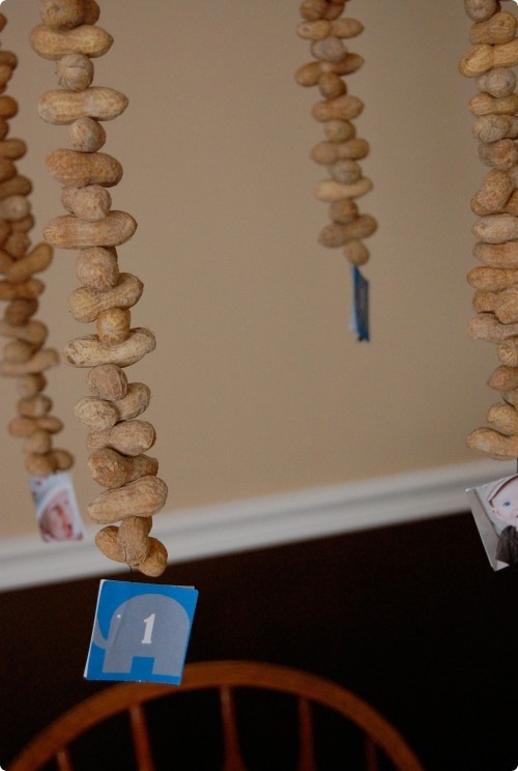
Query: How long is the small printed photo at 56,508, measured along its longest visible side? Answer in centimeters. Roughly is fine.
Result: 5
Query: What's the z-distance of the small printed photo at 56,508 from the camera? Answer in centimeters. Roughly is fine.
Result: 96
